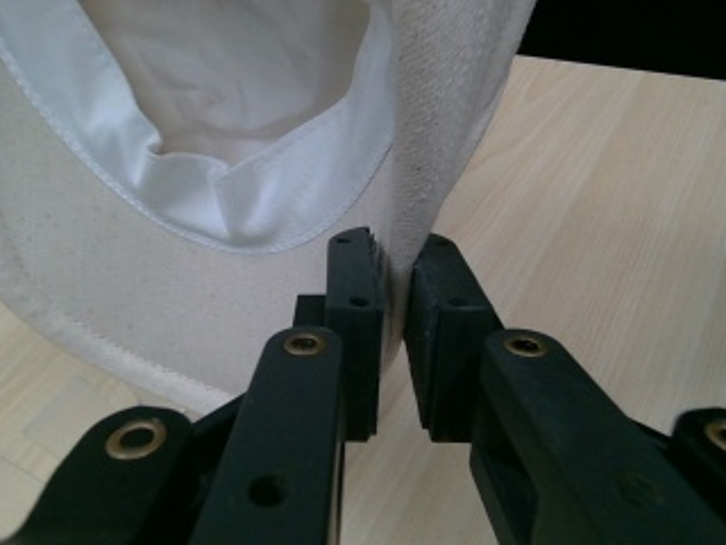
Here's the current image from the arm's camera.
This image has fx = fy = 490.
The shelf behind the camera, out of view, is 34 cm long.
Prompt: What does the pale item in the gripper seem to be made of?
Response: Woven fabric

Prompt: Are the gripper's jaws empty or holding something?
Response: Holding something

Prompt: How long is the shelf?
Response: 34 cm

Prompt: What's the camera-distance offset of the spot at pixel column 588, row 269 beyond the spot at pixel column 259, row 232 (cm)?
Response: ~8.0 centimeters

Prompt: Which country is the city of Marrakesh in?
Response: Morocco

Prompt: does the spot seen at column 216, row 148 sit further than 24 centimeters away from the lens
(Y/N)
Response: N

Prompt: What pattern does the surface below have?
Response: It has a light wood-grain pattern.

